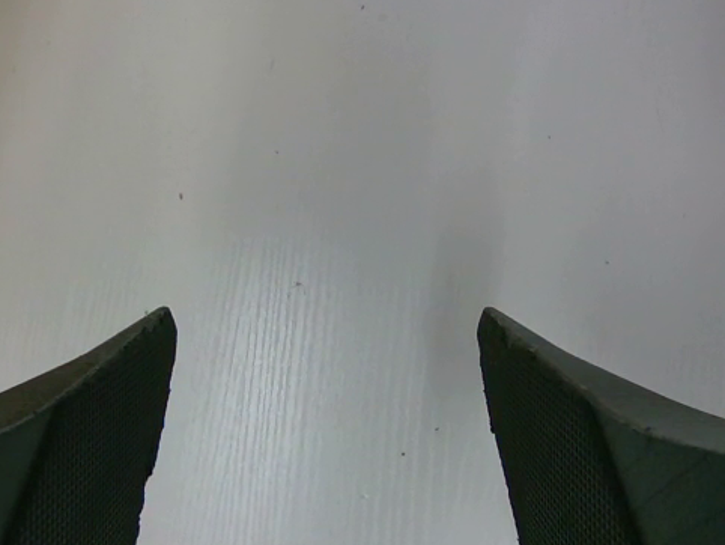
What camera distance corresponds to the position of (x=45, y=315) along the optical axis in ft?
1.071

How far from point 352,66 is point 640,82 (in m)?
0.143

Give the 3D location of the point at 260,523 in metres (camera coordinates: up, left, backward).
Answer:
(-0.126, 0.051, -0.299)

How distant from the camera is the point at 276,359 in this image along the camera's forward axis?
0.997 ft

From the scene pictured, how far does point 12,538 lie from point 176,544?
0.858 ft

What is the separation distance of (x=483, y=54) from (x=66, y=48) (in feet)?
0.803

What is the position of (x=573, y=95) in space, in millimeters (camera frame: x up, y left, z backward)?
(87, -104, -291)

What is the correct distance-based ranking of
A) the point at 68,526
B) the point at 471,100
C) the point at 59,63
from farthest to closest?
the point at 59,63, the point at 471,100, the point at 68,526

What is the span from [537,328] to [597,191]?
0.072 m

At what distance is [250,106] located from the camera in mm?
317

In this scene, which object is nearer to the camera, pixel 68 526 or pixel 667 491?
pixel 667 491

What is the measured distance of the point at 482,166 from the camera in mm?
295

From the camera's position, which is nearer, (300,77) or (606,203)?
(606,203)

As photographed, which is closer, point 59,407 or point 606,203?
point 59,407

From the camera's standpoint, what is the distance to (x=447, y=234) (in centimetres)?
29.5

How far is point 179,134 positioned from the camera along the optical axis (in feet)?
1.055

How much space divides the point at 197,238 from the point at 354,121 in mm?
105

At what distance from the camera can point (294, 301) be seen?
0.305 m

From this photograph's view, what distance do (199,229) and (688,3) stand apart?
272 millimetres

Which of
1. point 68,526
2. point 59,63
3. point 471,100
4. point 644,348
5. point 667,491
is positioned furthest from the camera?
point 59,63

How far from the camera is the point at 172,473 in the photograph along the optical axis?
30.8 cm

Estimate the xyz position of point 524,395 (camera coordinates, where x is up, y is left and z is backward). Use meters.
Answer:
(-0.023, -0.031, -0.116)

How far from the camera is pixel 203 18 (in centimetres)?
32.5
